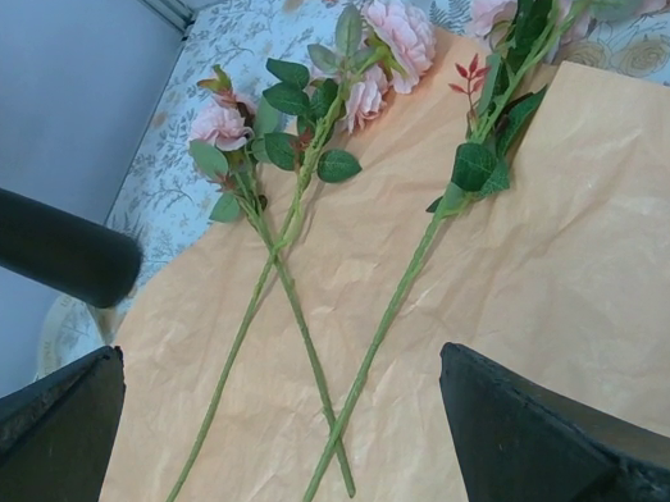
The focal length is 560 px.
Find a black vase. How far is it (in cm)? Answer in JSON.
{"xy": [42, 242], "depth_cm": 60.6}
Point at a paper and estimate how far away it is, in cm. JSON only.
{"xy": [624, 279], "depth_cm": 27.8}
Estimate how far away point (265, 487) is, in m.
0.425
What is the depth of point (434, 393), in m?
0.343
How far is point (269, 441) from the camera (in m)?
0.439
